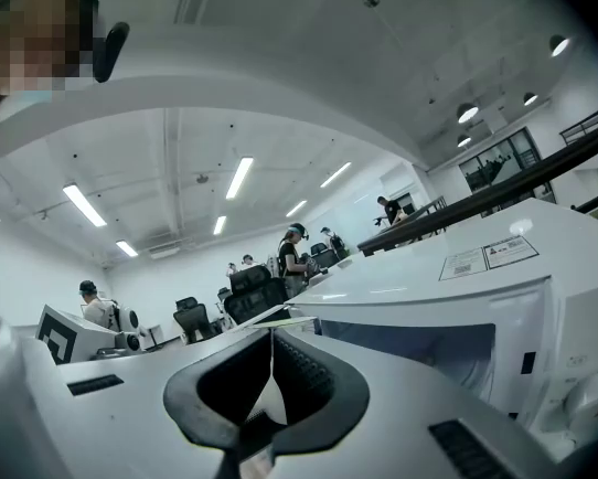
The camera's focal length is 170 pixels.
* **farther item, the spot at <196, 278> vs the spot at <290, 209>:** The spot at <290, 209>.
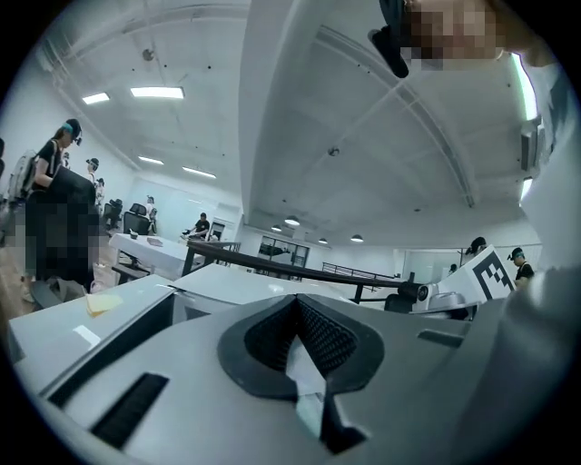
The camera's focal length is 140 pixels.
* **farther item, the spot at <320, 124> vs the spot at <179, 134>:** The spot at <179, 134>.
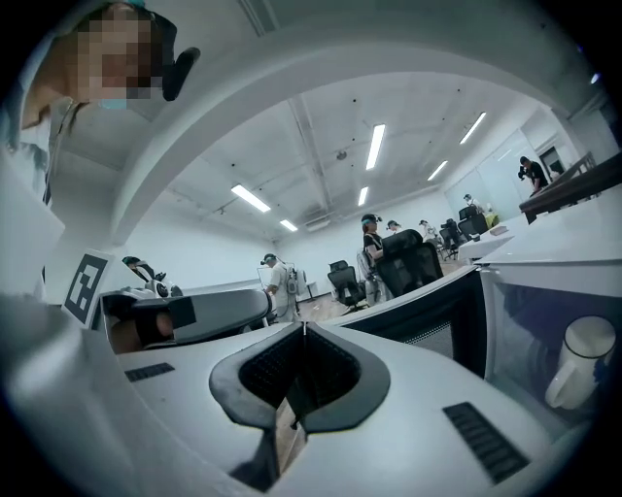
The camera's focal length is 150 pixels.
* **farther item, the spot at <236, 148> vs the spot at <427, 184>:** The spot at <427, 184>.
